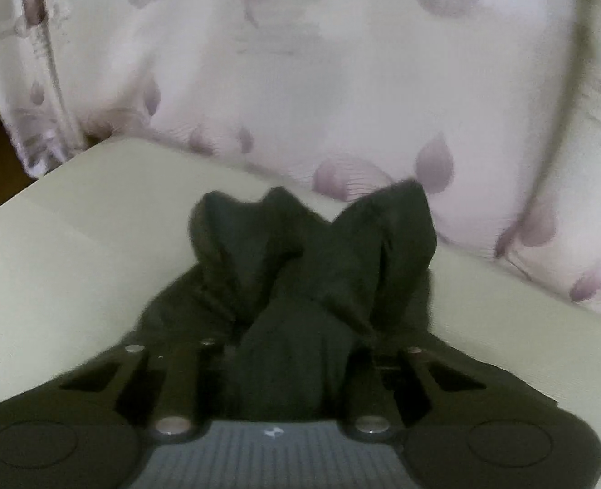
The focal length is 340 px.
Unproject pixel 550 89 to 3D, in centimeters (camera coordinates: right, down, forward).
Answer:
(26.5, -16.2, 25.8)

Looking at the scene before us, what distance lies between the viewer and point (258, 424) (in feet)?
0.19

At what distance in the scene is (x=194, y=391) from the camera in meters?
0.07

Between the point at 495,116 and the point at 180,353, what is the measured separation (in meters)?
0.38

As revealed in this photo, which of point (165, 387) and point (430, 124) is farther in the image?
point (430, 124)

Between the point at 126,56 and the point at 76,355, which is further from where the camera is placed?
the point at 126,56

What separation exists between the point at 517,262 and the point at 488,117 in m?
0.19

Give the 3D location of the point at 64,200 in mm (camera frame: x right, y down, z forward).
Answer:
(-401, -79, 477)

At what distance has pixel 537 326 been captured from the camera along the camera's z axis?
337 mm

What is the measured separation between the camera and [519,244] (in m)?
0.38

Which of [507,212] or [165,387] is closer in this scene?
[165,387]

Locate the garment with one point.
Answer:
[314, 269]

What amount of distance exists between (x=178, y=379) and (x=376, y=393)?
4.4 centimetres

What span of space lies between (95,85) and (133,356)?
1.989ft

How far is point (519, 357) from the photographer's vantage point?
308 mm

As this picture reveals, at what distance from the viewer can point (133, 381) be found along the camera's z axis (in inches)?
2.64

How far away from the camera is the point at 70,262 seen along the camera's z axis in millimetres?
375

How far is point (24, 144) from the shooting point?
71.9 centimetres
